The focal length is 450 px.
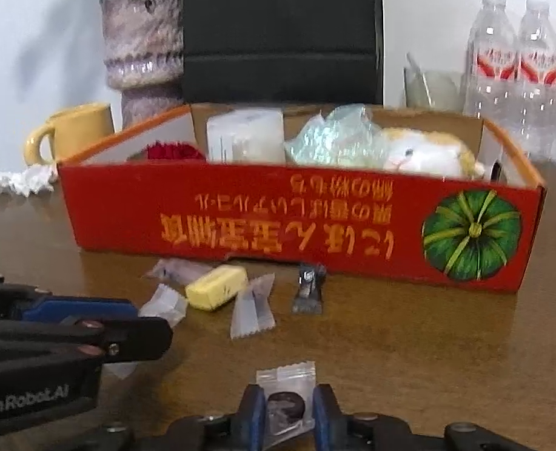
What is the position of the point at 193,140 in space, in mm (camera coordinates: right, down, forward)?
(-99, -101, 522)

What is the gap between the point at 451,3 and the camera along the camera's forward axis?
1.799 ft

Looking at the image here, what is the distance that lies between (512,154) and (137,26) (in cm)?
50.7

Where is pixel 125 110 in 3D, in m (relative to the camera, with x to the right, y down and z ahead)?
(-0.229, -0.180, 0.647)

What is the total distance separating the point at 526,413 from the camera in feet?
0.550

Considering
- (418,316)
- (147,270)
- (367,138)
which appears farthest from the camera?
(367,138)

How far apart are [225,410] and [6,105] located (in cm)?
95.9

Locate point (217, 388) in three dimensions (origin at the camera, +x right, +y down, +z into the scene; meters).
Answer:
(-0.028, 0.075, 0.197)

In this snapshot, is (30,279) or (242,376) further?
(30,279)

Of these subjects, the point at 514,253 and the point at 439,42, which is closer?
the point at 514,253

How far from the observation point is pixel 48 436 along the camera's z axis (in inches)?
6.62

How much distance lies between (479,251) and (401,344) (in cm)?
7.9

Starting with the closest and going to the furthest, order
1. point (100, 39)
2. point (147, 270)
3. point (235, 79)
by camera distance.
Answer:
point (147, 270), point (235, 79), point (100, 39)

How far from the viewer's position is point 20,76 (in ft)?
2.666

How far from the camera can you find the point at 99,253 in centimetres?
33.5

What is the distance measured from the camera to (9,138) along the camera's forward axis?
0.886 metres

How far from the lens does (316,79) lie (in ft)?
1.769

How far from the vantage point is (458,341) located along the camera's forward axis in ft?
0.720

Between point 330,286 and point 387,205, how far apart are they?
0.199 ft

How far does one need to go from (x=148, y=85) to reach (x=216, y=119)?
1.050 feet

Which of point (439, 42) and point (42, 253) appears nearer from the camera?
point (42, 253)

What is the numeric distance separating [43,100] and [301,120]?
62.5cm

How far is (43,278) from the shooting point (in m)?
0.306
